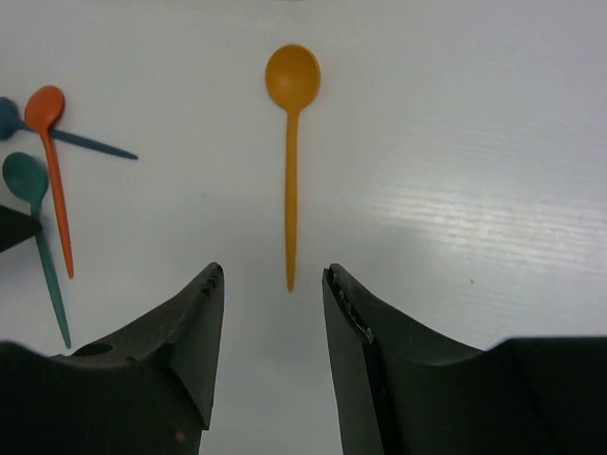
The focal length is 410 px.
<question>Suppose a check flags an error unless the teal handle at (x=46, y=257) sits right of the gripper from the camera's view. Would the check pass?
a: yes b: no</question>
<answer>b</answer>
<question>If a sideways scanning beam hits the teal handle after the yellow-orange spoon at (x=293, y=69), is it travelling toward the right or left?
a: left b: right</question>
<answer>a</answer>
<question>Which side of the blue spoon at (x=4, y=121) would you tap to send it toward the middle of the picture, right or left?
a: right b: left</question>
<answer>b</answer>
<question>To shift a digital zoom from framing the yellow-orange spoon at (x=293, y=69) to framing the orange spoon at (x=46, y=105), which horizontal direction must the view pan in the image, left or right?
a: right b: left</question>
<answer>b</answer>
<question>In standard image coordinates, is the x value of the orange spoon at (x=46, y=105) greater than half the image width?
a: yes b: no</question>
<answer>b</answer>
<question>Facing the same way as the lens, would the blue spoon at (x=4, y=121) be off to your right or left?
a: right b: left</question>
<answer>b</answer>
